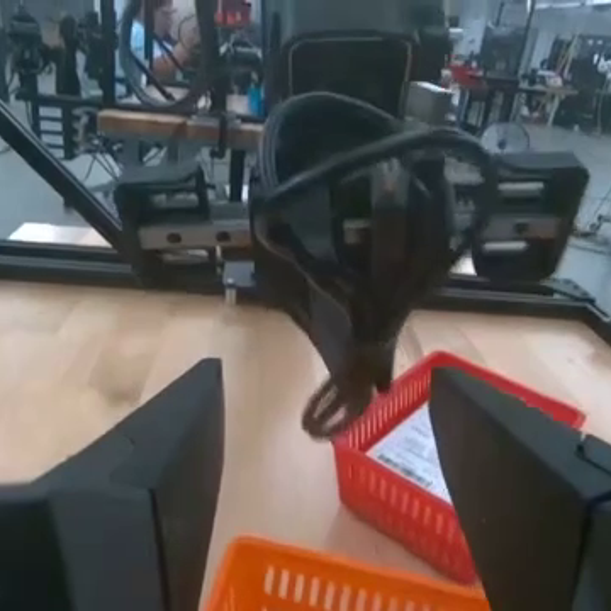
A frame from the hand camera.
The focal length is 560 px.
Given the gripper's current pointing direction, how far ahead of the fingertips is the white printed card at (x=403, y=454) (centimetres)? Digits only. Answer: 20.4
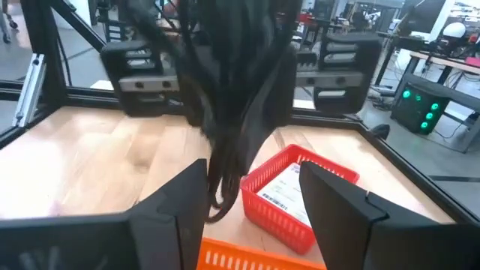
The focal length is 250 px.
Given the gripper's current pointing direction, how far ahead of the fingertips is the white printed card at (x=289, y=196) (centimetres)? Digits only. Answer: 18.4
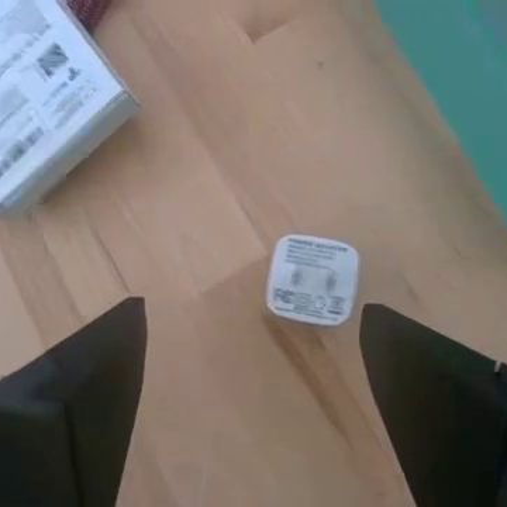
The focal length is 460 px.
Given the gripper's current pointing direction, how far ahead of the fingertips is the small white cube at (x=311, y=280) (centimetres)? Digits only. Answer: 6.3
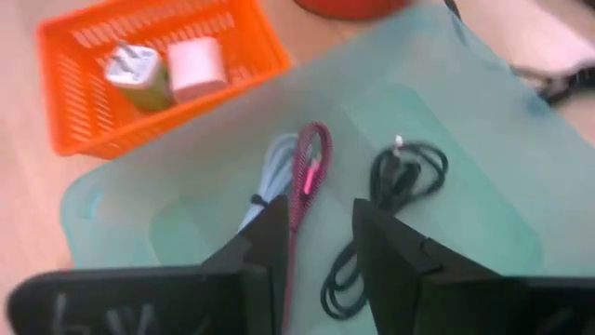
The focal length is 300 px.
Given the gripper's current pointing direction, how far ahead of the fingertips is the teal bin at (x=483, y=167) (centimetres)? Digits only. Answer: 12.1
